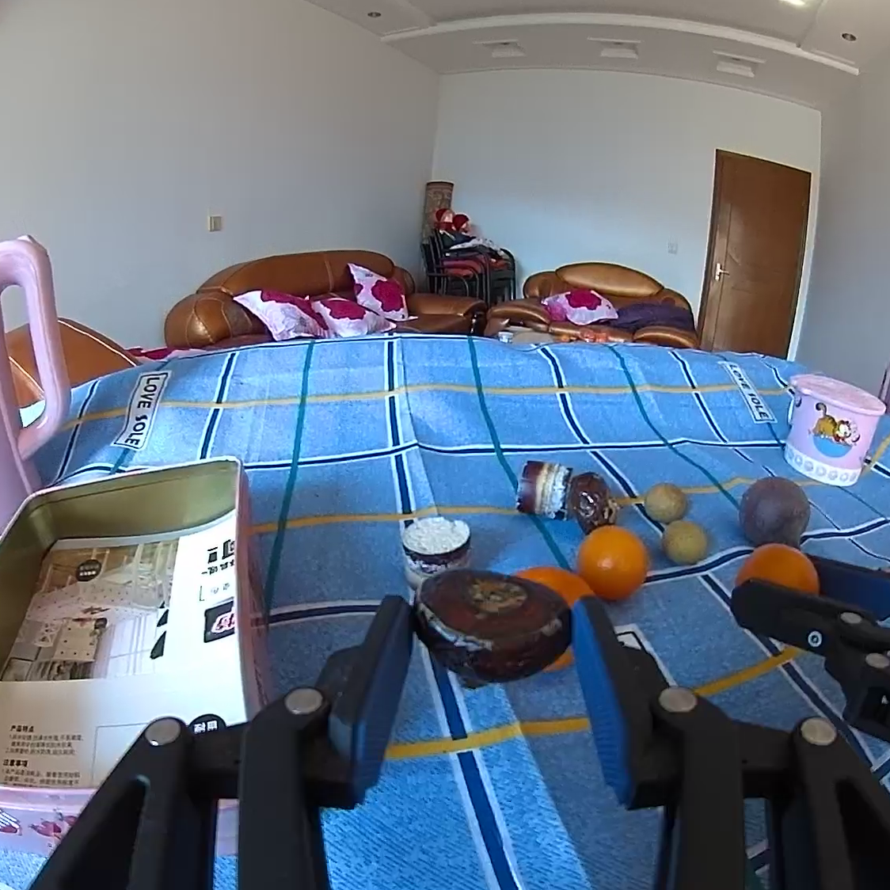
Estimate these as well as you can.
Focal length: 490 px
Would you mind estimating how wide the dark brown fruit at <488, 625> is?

Around 3.7 centimetres

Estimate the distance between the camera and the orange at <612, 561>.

Around 22.3 centimetres

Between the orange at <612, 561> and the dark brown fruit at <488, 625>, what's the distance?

Around 12.6 centimetres

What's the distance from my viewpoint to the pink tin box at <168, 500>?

Around 23.8 centimetres

